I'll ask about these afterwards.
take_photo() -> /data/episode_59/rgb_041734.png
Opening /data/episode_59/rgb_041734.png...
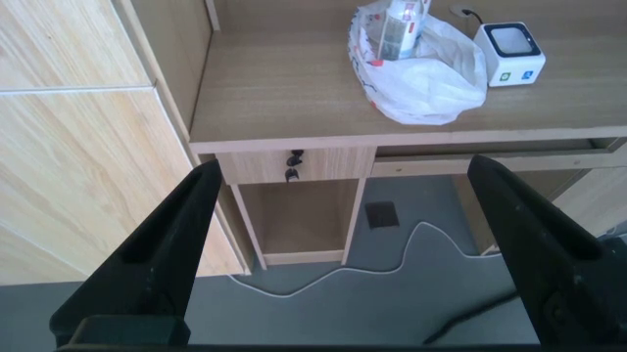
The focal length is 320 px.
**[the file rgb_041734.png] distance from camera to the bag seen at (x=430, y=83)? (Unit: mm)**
480 millimetres.

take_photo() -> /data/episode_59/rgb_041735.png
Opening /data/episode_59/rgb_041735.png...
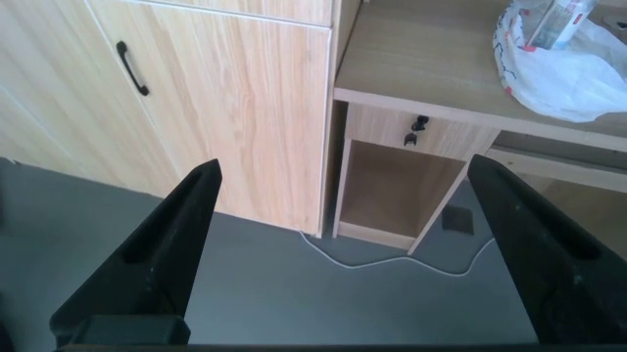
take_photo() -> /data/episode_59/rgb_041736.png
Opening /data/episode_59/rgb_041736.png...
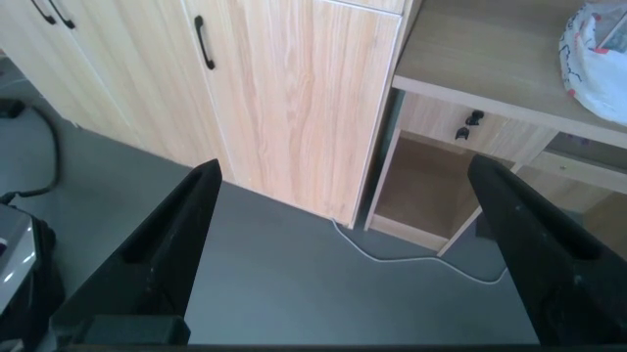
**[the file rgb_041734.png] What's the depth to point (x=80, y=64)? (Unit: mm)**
384 millimetres.

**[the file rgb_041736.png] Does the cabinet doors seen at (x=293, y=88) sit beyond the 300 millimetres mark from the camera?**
Yes.

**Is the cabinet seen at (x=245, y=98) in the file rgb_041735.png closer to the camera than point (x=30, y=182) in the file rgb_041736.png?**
Yes.

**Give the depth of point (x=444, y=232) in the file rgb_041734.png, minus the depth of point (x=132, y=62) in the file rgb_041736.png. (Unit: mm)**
308 millimetres.

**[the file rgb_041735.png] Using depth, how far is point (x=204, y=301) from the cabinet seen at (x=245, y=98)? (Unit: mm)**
685 millimetres.

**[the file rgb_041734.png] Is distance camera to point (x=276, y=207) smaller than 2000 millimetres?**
Yes.

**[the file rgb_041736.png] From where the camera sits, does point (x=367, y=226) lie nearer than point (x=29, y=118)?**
Yes.

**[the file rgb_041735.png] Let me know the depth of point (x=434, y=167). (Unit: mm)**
943 millimetres.

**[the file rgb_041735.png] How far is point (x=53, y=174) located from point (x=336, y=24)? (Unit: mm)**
1343 millimetres.

